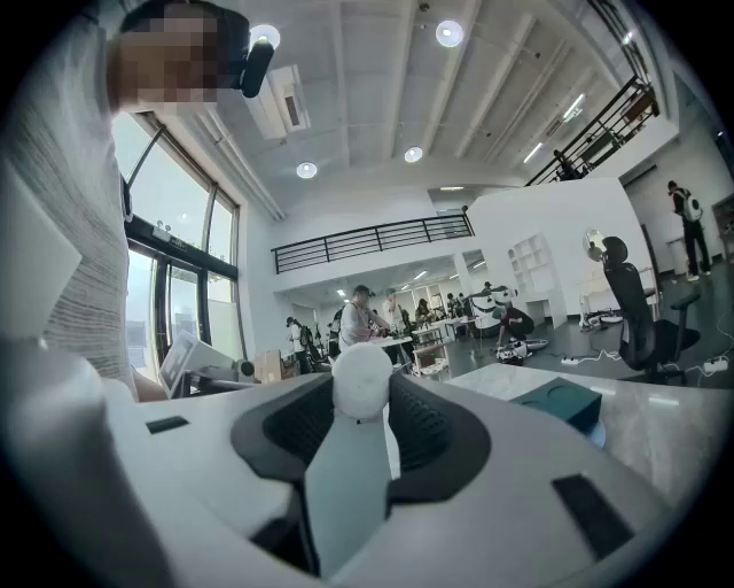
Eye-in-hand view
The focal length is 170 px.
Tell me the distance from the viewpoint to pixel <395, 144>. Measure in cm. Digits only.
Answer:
438.3
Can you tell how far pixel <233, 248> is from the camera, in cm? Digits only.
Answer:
332.6
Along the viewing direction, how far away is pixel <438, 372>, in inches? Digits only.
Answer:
65.2
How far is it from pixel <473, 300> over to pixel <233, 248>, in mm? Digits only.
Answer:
5547
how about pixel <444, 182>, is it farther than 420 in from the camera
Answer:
no
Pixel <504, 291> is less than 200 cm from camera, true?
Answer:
no
